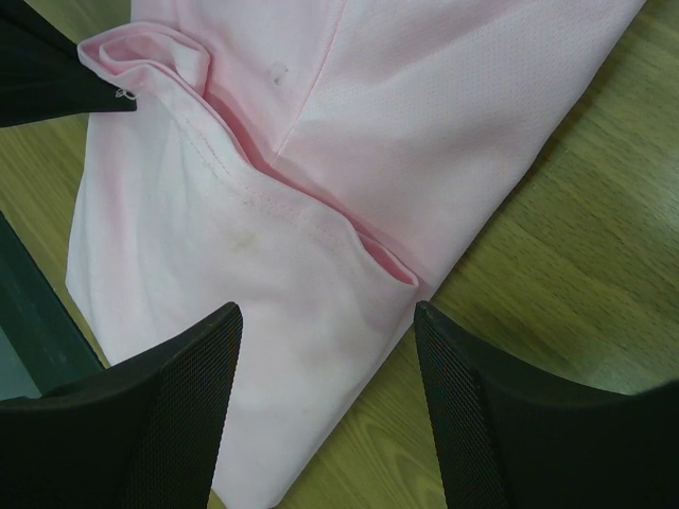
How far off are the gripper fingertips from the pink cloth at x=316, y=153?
roughly 7.0 cm

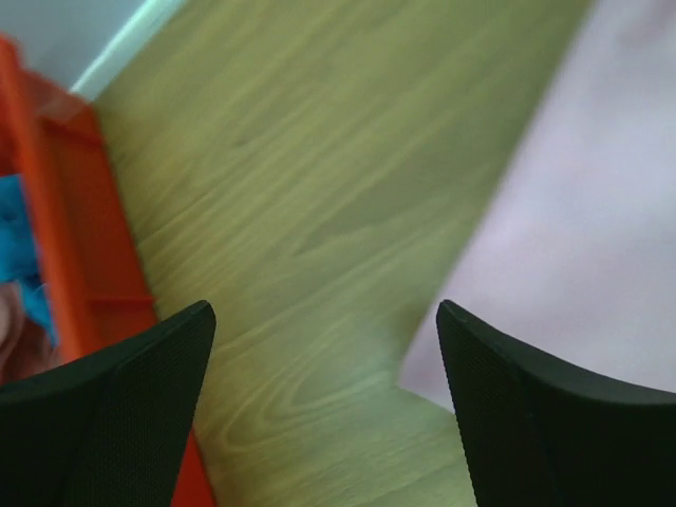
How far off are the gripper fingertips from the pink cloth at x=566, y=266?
roughly 10.9 cm

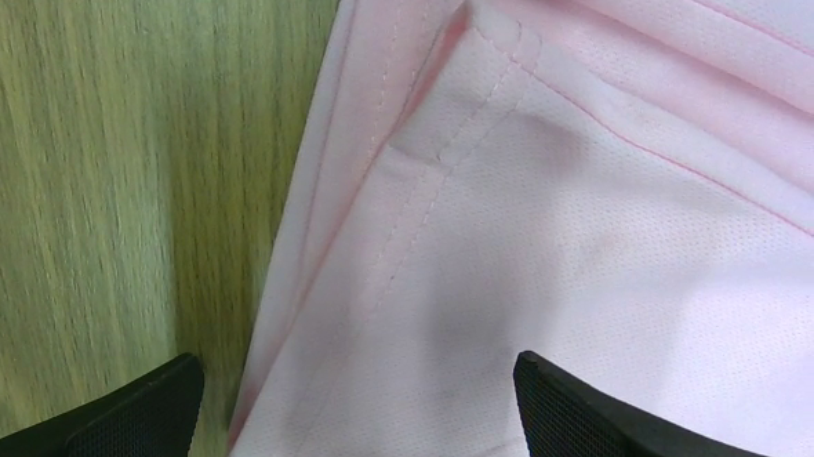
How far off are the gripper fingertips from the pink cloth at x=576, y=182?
roughly 7.6 cm

